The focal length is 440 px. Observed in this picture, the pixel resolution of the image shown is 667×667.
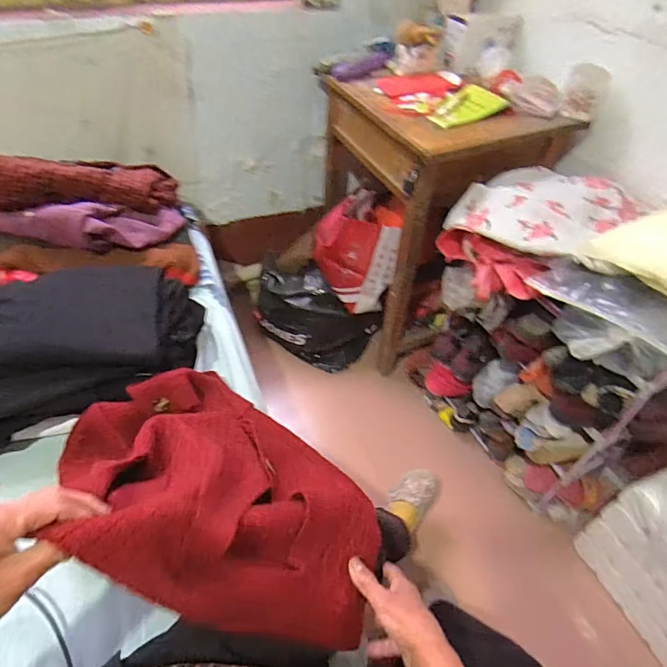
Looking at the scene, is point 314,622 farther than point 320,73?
No

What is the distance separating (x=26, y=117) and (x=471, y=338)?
1.289m

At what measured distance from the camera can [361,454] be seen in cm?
130.9

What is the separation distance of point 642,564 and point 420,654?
774 millimetres

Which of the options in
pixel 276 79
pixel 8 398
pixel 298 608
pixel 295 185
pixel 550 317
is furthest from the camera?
pixel 295 185

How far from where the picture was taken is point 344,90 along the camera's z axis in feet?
3.712

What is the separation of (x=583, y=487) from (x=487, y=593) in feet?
1.194

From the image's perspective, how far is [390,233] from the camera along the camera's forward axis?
120.7 centimetres

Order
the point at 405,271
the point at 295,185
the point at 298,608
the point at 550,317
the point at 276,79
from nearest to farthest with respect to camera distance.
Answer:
1. the point at 298,608
2. the point at 550,317
3. the point at 405,271
4. the point at 276,79
5. the point at 295,185

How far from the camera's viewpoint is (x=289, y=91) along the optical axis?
4.350ft

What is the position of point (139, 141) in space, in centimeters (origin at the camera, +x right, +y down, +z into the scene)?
(-55.4, -54.9, 126.6)

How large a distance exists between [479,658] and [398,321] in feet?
2.680

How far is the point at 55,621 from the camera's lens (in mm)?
524

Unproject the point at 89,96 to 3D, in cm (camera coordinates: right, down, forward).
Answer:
(-64.5, -62.8, 117.4)

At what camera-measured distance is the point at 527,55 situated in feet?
3.759

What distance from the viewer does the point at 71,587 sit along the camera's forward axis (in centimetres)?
55.3

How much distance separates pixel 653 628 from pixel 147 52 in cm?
180.8

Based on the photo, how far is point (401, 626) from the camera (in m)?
0.467

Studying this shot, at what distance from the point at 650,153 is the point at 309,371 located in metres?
1.059

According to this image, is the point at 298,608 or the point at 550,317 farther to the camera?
the point at 550,317

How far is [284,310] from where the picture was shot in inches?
57.86

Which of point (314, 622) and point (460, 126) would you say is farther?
point (460, 126)

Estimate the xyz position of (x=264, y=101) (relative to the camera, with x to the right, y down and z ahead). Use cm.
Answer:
(-20.5, -69.2, 132.2)
